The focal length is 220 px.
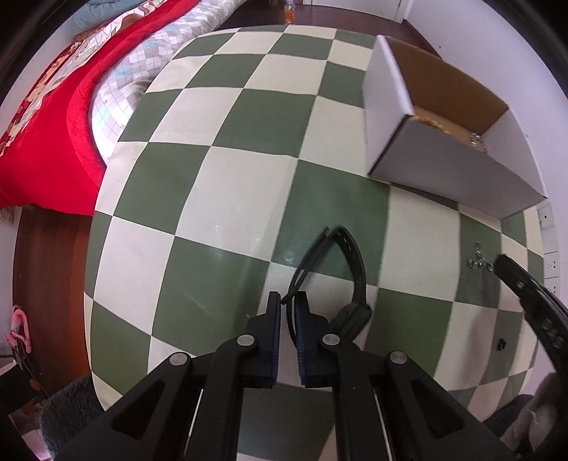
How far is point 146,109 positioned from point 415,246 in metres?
0.307

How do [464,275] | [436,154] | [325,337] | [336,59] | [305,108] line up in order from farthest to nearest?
[336,59] > [305,108] > [464,275] > [436,154] > [325,337]

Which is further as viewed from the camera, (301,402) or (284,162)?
(284,162)

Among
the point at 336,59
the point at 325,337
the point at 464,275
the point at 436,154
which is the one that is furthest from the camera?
the point at 336,59

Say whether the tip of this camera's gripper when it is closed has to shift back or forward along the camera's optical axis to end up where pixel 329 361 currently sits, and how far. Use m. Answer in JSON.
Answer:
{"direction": "back", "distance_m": 0.062}

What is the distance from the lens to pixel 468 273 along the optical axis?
0.139 metres

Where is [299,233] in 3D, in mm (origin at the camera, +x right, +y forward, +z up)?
(9, 147, 5)

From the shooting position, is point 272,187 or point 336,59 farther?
point 336,59

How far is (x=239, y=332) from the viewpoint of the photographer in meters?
0.133

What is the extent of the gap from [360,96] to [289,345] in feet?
0.763

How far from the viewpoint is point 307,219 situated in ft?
0.490

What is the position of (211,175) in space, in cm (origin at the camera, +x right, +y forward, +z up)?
(-5.8, 15.8, 5.1)

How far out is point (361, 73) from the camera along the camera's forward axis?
0.616ft

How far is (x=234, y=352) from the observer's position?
0.067 m

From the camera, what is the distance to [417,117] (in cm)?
8.7

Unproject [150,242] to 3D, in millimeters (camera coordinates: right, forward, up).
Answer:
(-106, 147, -2)

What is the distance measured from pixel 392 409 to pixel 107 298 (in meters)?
0.208

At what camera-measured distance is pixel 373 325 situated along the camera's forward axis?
13.3 centimetres

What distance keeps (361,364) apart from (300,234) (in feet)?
0.324

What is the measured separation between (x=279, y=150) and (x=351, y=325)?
0.136 meters

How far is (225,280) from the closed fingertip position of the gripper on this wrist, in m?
0.042

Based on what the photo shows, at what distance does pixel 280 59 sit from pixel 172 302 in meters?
0.276

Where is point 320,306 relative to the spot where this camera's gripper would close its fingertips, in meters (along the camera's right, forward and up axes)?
(0.023, 0.006, -0.009)

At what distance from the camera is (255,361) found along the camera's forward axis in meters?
0.068

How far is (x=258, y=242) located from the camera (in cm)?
14.6

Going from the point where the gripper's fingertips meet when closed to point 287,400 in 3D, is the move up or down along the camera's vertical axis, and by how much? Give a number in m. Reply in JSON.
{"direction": "down", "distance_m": 0.077}
